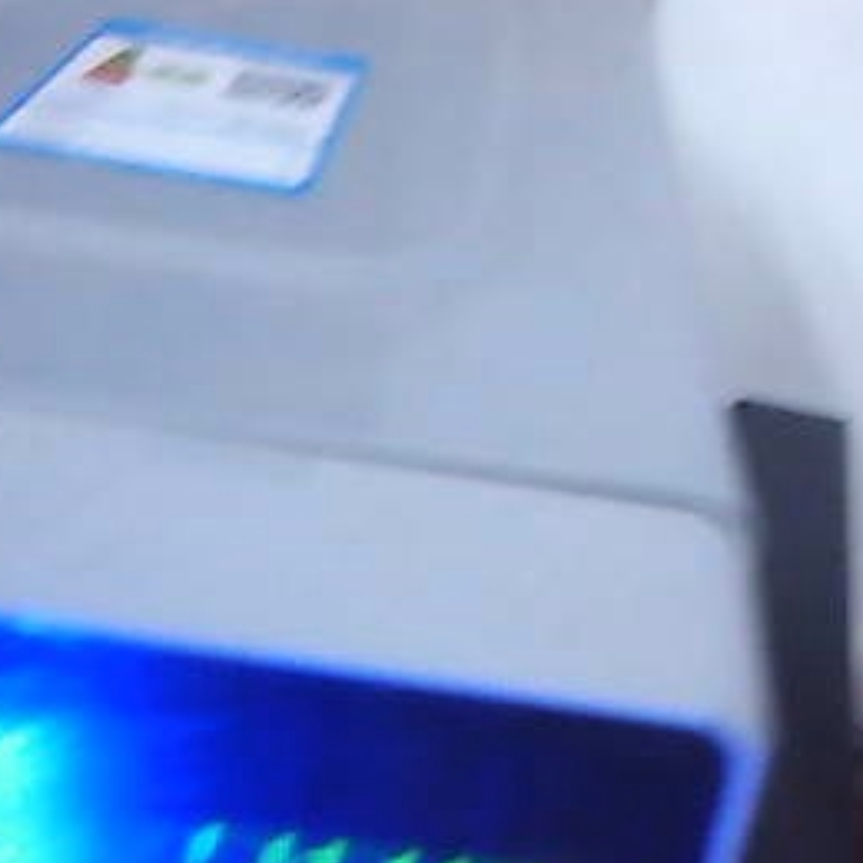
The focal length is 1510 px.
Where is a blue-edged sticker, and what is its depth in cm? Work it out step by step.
Position in the image: (160, 97)
Opposite edges: (44, 79), (342, 127)
Size in the image = √((342 − 44)² + (127 − 79)²) = 302 px
Actual size ≈ 4.8 cm
Depth = focal length × actual size ÷ size in the image = 1510 × 4.8 ÷ 302 = 24.0 cm
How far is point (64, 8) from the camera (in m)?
0.28
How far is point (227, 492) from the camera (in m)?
0.15
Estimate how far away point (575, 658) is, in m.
0.14
